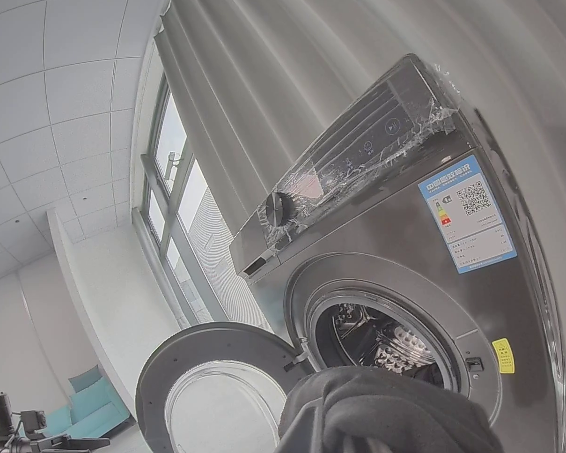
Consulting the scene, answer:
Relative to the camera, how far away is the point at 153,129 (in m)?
2.673

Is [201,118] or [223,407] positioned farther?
[201,118]

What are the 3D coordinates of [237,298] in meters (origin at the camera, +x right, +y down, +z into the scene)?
(-0.473, 0.710, 2.401)

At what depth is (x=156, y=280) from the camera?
3673 millimetres

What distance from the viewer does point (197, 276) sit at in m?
2.741

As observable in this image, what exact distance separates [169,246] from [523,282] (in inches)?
150.89

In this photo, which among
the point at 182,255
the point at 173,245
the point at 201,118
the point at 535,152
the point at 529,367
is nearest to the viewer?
the point at 529,367

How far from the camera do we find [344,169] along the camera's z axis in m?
0.297

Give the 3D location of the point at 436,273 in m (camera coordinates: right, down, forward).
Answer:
(0.174, 0.049, 0.238)

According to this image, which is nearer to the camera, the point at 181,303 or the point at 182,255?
the point at 182,255

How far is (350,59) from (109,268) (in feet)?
13.576

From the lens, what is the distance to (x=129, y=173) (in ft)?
10.174

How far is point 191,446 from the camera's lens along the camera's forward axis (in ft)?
1.368

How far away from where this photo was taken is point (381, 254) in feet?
0.961

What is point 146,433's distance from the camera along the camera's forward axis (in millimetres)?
418

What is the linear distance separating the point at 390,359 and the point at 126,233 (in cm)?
433.1

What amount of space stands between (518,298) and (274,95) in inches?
40.33

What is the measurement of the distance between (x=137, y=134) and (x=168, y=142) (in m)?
0.505

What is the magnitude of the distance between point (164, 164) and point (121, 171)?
0.775 meters

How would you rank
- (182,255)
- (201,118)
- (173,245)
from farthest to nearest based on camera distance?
(173,245) > (182,255) > (201,118)

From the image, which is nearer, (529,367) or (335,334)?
(529,367)

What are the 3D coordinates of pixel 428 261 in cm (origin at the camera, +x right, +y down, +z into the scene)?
(16.5, 3.6, 24.4)

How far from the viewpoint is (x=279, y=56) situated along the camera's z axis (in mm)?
879
